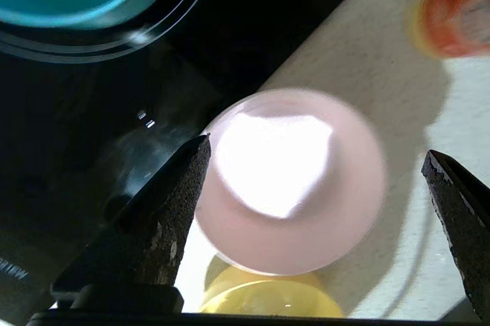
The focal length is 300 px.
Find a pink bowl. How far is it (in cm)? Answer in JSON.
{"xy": [317, 233], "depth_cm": 22.1}
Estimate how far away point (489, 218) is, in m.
0.08
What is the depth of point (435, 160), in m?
0.11
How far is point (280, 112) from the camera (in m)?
0.21
